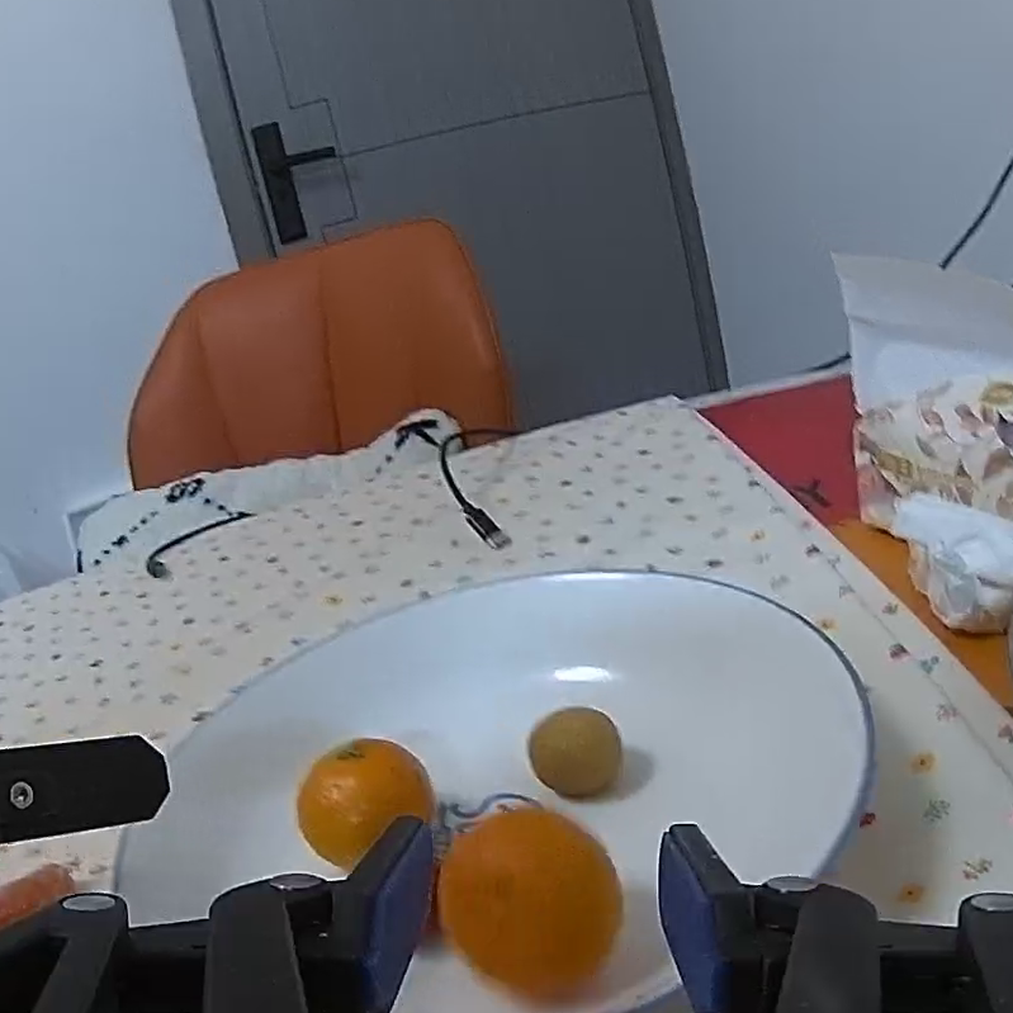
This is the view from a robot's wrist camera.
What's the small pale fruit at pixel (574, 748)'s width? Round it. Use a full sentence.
The estimated width of the small pale fruit at pixel (574, 748) is 1 inch.
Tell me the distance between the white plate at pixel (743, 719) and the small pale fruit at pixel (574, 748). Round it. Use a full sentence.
distance from the white plate at pixel (743, 719) to the small pale fruit at pixel (574, 748) is roughly 2 inches
